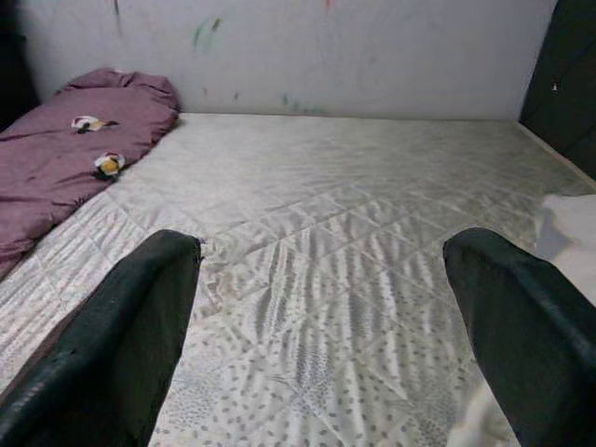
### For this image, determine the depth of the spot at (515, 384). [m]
I'd estimate 0.075 m.

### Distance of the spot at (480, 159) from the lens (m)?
It's roughly 1.055 m from the lens.

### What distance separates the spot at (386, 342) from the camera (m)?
0.538 m from the camera.

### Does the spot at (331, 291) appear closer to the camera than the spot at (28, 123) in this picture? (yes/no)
yes

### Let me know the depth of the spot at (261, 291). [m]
About 0.626 m.

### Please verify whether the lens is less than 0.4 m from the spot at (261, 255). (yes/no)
no

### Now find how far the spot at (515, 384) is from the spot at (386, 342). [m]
~0.490 m

